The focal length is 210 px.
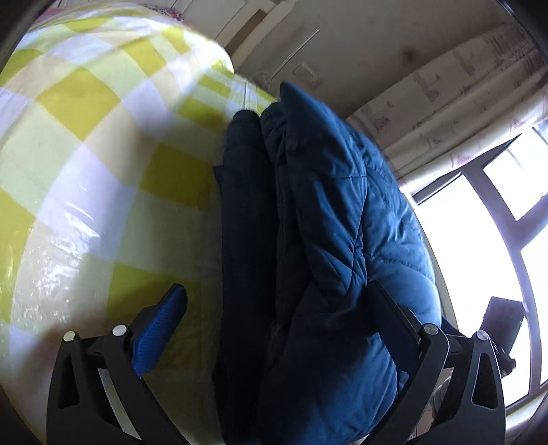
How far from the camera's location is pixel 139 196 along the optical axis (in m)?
0.108

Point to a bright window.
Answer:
(480,257)

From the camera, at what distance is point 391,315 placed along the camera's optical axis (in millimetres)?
76

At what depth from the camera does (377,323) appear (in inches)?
3.44

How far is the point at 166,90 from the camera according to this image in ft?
0.525

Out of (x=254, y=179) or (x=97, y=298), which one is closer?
(x=97, y=298)

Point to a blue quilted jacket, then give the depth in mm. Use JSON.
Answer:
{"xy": [343, 205], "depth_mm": 104}

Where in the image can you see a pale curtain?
(462,103)

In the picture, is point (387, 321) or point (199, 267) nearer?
point (387, 321)

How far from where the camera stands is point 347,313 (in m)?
0.091

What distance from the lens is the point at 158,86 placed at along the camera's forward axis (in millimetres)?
147

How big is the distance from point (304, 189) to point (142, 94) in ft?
0.525

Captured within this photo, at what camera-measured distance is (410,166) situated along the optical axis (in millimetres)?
665

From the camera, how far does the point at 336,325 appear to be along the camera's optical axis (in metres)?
0.087

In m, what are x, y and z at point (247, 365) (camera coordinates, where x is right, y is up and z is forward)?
(-0.013, -0.068, 0.088)

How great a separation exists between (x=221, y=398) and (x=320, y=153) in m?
0.142

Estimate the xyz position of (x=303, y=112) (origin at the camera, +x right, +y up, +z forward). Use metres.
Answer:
(0.018, 0.072, 0.115)

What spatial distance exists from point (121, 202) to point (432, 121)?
1081 millimetres

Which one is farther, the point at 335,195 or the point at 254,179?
the point at 254,179

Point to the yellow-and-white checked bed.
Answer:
[103, 154]

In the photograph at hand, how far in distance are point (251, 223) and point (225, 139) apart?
4.69 inches
